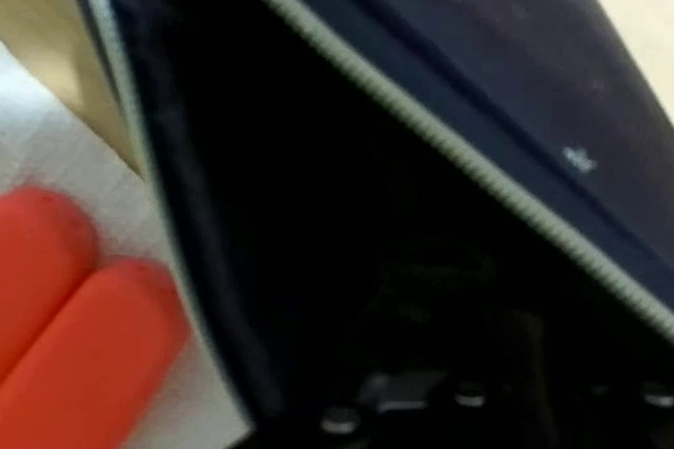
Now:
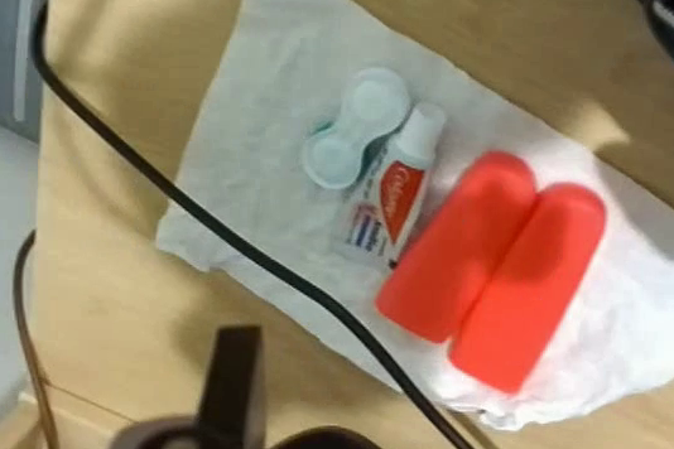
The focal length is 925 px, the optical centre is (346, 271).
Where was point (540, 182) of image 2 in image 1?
[94, 245]
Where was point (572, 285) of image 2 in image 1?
[121, 424]
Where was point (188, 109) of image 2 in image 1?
out of view
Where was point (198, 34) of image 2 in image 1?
out of view
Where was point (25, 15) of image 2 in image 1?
out of view
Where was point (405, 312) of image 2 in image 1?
out of view
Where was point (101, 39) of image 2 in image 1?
out of view
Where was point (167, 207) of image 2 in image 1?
out of view
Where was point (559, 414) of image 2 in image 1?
out of view
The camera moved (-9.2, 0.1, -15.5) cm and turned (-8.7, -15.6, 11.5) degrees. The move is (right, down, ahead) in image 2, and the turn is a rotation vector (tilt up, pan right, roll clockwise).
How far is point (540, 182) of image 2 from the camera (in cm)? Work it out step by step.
Same point in image 1: (94, 245)
Lens distortion: small
Corrected for the turn = (94, 245) rotated by (8.7, 15.6, -11.5) degrees = (335, 131)
Disparity in x = 335 - 540 = -205 px
Pixels from centre = 335 - 346 = -11 px
Depth = (focal length × move right - pixels from centre × move ahead) / disparity = (925 × (-9.2) - (-11) × (-15.5)) / (-205) = (-8510 - 170.5) / (-205) = -8680.5 / (-205) = 42.3 cm
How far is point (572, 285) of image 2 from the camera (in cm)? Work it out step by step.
Same point in image 1: (121, 424)
Lens distortion: small
Corrected for the turn = (121, 424) rotated by (8.7, 15.6, -11.5) degrees = (397, 296)
Disparity in x = 397 - 572 = -175 px
Pixels from centre = 397 - 346 = 51 px
Depth = (focal length × move right - pixels from centre × move ahead) / disparity = (925 × (-9.2) - 51 × (-15.5)) / (-175) = (-8510 - (-790.5)) / (-175) = -7719.5 / (-175) = 44.1 cm
